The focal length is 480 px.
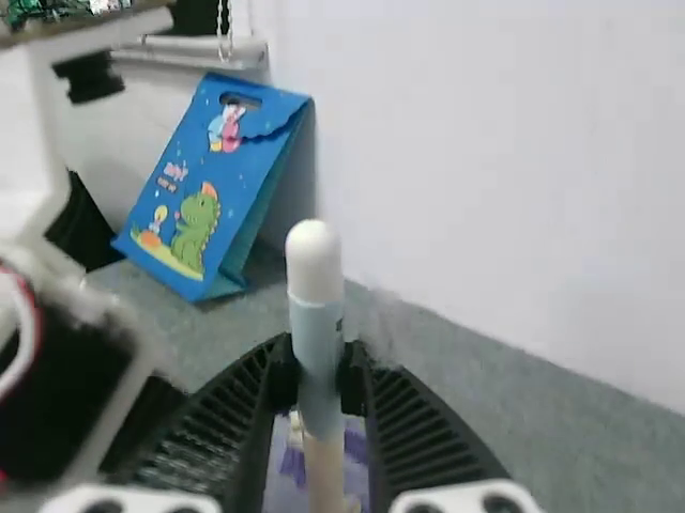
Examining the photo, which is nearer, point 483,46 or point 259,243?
point 483,46

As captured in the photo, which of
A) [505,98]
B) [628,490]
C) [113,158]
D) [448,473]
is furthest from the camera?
[113,158]

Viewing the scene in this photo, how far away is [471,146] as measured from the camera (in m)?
0.443

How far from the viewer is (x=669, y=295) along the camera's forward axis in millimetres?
380

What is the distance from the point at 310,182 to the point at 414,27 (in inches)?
8.69

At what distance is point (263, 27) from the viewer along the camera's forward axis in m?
0.574

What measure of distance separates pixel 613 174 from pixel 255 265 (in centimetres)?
43.9

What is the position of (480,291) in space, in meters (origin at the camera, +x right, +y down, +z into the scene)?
(0.130, 0.035, 0.493)

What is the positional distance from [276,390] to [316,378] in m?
0.015

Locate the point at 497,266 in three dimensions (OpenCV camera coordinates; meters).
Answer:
(0.140, 0.009, 0.468)

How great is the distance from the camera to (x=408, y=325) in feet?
1.708

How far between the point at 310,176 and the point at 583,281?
0.330 m

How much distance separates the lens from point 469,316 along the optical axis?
0.513 metres

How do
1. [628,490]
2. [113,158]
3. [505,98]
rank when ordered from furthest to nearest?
1. [113,158]
2. [505,98]
3. [628,490]

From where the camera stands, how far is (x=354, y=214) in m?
0.567

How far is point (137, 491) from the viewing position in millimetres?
73

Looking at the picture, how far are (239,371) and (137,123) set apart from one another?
0.904 meters

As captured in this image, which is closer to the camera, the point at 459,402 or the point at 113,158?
the point at 459,402

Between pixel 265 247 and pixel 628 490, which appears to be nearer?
pixel 628 490

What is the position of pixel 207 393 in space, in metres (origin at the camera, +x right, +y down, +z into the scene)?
(-0.030, 0.028, 0.099)

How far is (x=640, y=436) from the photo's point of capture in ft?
1.264

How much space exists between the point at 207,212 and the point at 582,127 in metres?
0.419

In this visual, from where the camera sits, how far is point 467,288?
0.501 meters
